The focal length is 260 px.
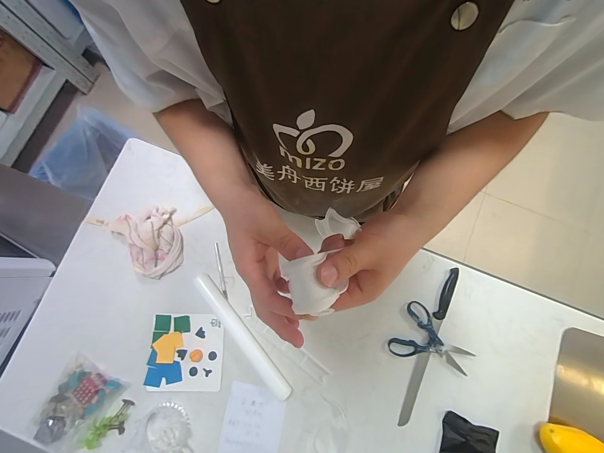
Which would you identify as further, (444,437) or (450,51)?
(444,437)

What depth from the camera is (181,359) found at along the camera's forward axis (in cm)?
59.2

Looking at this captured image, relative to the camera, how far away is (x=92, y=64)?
1.527 metres

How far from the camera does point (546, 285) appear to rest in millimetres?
1362

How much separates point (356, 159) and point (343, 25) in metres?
0.142

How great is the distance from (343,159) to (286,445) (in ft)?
2.056

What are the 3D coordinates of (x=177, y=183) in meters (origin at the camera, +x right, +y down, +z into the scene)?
(-0.324, -0.112, 0.669)

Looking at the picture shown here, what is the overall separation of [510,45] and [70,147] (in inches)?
52.80

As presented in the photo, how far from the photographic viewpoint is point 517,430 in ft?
1.824

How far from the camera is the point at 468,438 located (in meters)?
0.534

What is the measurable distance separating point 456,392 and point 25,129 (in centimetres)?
212.3

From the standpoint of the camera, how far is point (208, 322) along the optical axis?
1.963 ft

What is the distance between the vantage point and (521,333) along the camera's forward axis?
589 millimetres

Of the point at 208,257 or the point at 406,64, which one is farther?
the point at 208,257

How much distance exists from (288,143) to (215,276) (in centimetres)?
43.1

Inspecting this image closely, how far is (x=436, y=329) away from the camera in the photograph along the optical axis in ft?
1.931

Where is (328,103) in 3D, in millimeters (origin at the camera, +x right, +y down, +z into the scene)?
(24, -112, 234)

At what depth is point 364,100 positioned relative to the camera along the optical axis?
0.225m

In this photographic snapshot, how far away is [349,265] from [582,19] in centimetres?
21.8

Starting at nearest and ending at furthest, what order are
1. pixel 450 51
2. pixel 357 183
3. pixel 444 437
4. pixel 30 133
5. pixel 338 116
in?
pixel 450 51, pixel 338 116, pixel 357 183, pixel 444 437, pixel 30 133

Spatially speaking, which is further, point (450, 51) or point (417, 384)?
point (417, 384)

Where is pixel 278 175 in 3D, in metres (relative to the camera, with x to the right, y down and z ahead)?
(-0.033, -0.073, 0.367)

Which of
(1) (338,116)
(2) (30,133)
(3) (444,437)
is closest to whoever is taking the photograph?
(1) (338,116)
